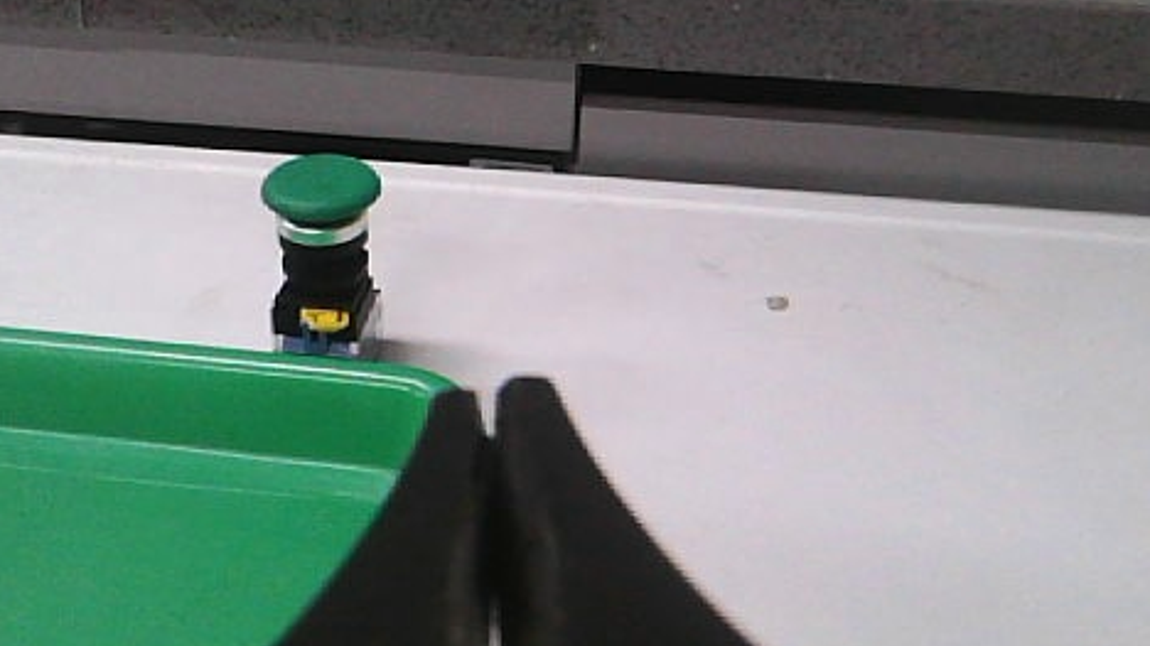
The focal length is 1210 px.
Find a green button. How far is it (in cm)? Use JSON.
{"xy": [318, 187], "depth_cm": 38.7}
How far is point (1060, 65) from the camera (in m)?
0.496
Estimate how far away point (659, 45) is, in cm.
51.6
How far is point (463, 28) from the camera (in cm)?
52.5
